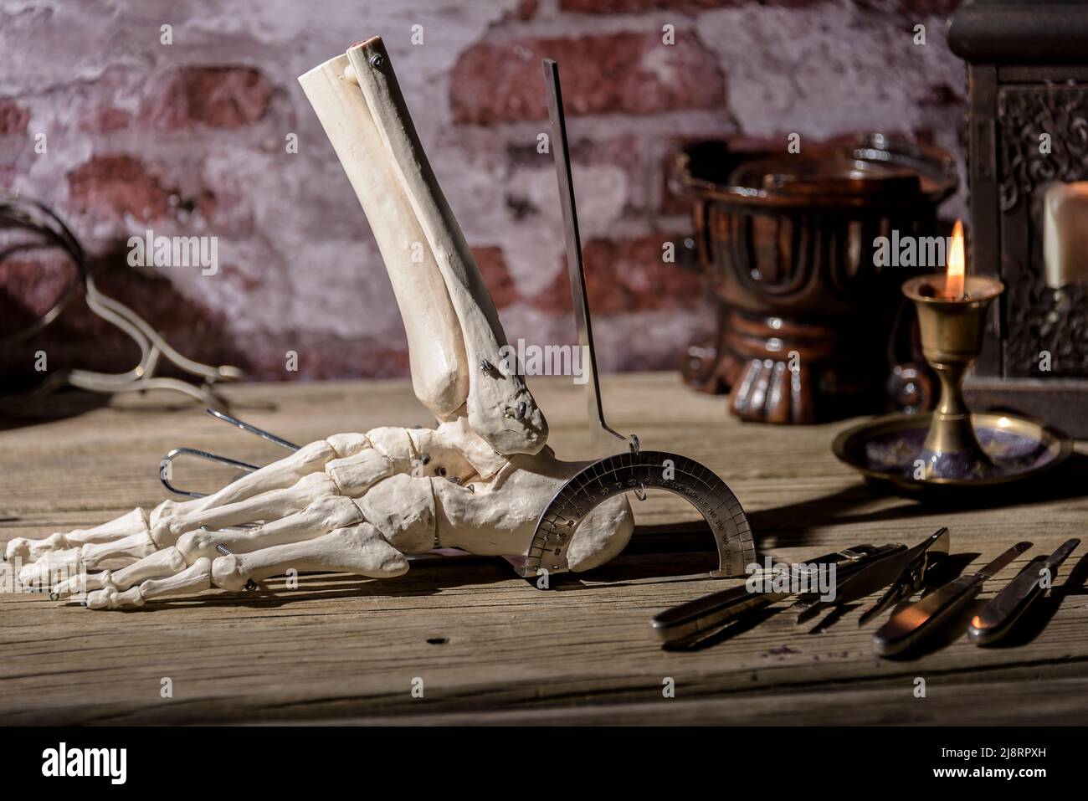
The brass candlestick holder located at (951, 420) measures 9.9cm across.
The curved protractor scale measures 7.6cm across.
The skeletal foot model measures 21.8cm across.
